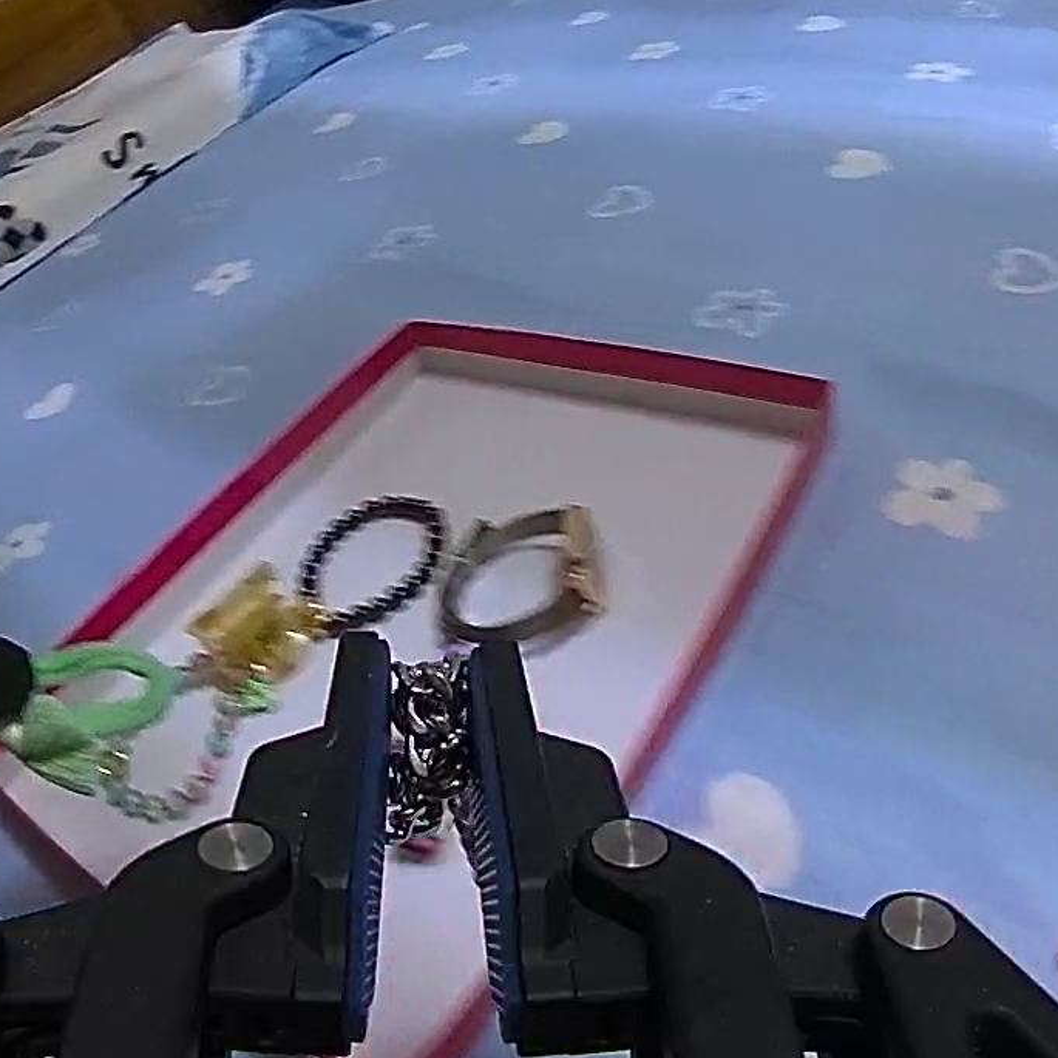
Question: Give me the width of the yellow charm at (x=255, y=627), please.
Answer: Around 0.04 meters

